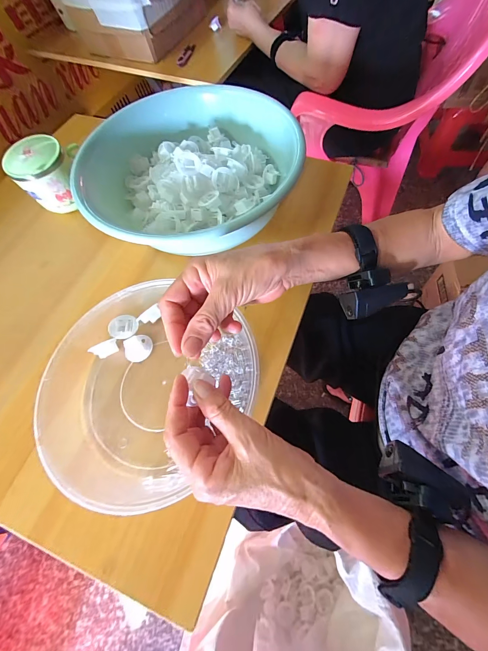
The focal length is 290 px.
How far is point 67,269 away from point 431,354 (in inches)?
20.77

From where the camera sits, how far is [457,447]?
226 millimetres

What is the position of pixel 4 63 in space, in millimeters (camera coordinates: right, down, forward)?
(-586, -666, 744)

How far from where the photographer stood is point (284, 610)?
0.591m

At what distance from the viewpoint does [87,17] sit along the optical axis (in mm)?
603

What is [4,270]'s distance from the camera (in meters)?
0.517

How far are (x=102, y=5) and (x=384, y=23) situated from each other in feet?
1.878

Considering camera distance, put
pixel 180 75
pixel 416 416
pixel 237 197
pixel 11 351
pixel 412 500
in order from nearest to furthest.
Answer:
pixel 412 500, pixel 416 416, pixel 237 197, pixel 11 351, pixel 180 75

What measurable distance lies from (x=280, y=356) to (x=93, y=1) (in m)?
0.815

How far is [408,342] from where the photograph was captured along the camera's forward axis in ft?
1.224

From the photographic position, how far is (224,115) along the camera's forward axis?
44.6cm

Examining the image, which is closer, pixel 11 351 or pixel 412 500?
pixel 412 500

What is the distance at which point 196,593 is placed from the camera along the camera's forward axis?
30.4 centimetres

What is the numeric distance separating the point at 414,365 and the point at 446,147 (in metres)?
0.996

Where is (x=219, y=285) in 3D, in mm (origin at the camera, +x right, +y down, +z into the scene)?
(-17, -38, 248)

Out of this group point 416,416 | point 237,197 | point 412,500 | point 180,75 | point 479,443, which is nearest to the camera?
point 479,443

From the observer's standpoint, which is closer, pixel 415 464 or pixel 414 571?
pixel 414 571

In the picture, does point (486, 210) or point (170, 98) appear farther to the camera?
point (170, 98)

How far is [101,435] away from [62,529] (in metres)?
0.080

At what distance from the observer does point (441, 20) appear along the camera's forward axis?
568mm

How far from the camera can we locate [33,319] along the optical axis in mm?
458

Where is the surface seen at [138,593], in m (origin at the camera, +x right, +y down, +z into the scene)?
(-0.085, 0.226, 0.304)

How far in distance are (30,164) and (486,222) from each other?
1.852ft
